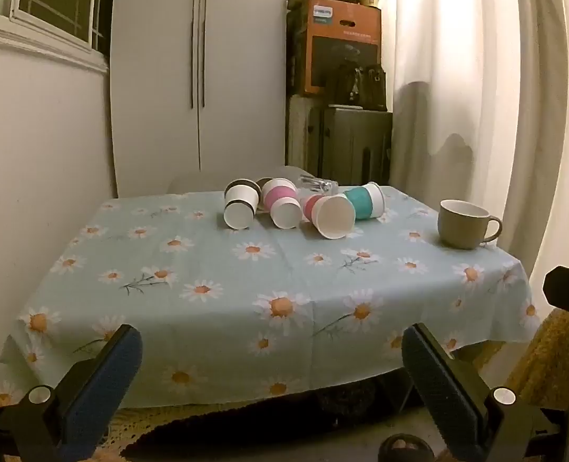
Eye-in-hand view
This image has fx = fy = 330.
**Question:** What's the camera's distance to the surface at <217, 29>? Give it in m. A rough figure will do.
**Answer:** 1.54

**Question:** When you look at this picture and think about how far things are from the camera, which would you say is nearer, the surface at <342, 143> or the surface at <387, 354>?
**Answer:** surface at <387, 354>

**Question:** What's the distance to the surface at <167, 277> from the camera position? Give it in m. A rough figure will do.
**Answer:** 0.42

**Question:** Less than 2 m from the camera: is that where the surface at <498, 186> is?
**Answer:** yes

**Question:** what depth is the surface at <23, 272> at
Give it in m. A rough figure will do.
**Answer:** 0.71

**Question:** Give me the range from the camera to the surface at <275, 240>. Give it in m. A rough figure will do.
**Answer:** 0.55

